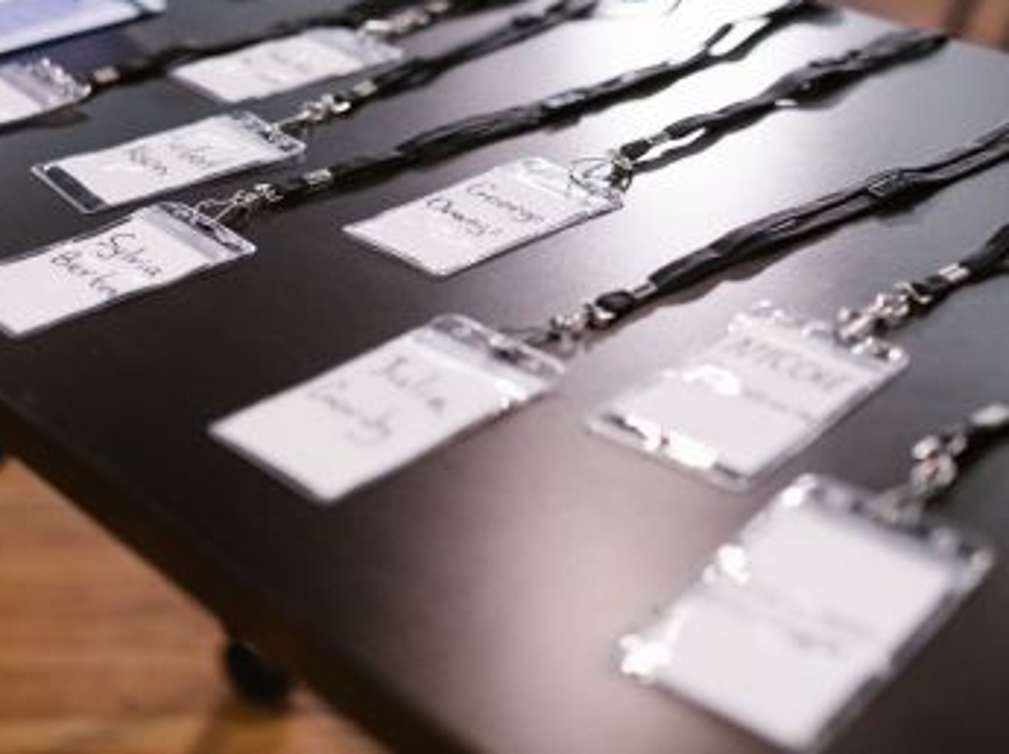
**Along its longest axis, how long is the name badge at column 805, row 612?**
Approx. 122 millimeters.

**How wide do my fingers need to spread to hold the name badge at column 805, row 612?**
Approx. 72 millimeters.

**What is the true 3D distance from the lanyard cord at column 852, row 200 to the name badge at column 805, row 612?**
Approx. 276 millimeters.

